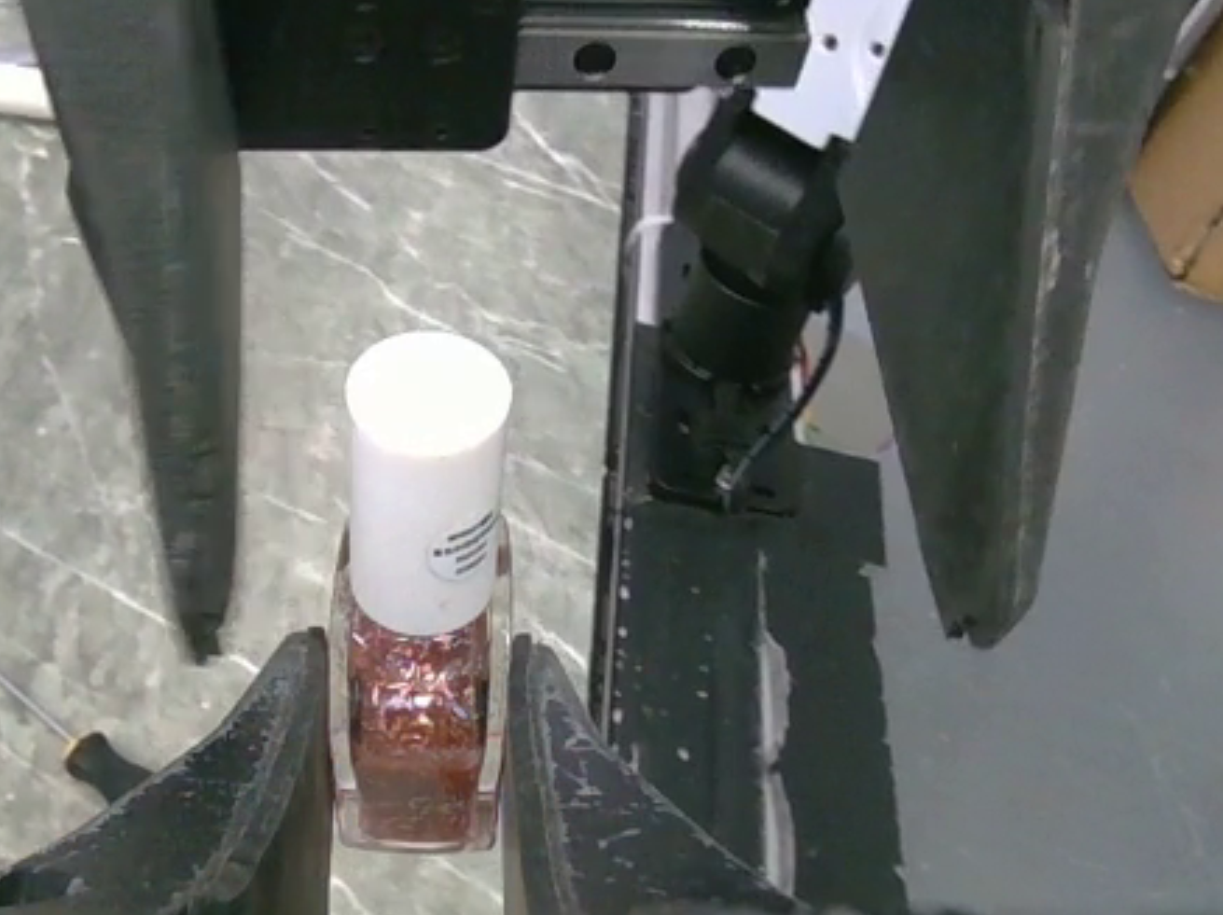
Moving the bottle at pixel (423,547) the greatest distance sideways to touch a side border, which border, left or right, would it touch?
Right.
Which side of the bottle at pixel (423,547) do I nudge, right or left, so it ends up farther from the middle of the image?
Right.
